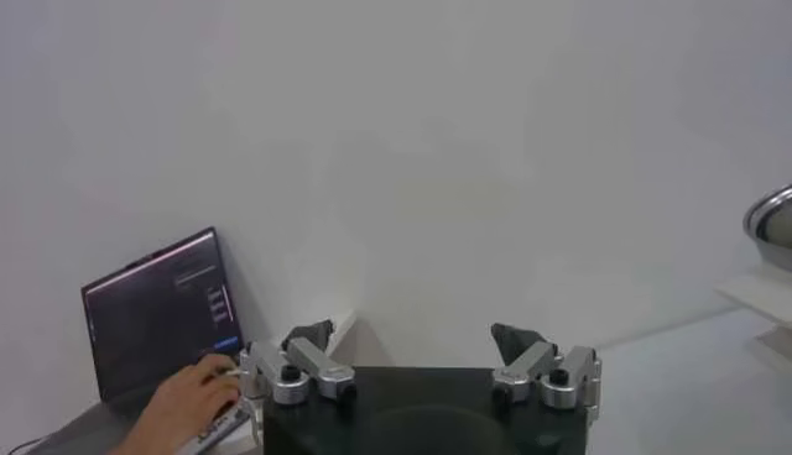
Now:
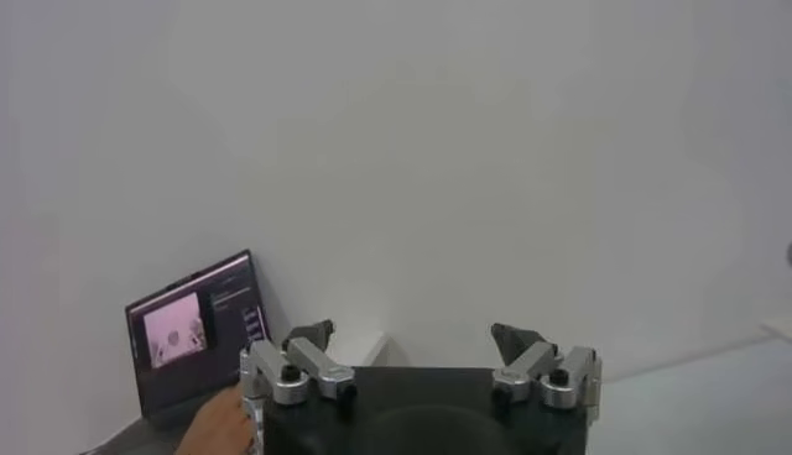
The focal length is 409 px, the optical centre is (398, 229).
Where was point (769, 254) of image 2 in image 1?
[727, 230]
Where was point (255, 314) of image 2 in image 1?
[220, 293]
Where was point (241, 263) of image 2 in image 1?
[206, 241]
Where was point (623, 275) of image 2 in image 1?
[590, 251]
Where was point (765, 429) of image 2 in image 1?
[717, 395]
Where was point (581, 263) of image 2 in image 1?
[549, 240]
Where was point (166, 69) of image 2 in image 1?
[120, 33]
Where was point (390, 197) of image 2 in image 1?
[359, 172]
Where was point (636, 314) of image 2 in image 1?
[602, 290]
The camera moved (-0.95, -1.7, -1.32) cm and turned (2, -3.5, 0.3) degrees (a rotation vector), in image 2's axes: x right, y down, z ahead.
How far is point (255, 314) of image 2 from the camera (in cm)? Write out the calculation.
Same point in image 1: (220, 293)
Lens distortion: small
Corrected for the turn = (220, 293) rotated by (-2, 3.5, -0.3) degrees = (248, 307)
Shift in x = 248 - 255 = -7 px, too small to triangulate
Estimated depth ≈ 78.9 cm
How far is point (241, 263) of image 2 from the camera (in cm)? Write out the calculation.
Same point in image 1: (206, 241)
Lens distortion: small
Corrected for the turn = (206, 241) rotated by (-2, 3.5, -0.3) degrees = (235, 256)
Shift in y = 256 - 263 = -7 px, too small to triangulate
Estimated depth ≈ 80.5 cm
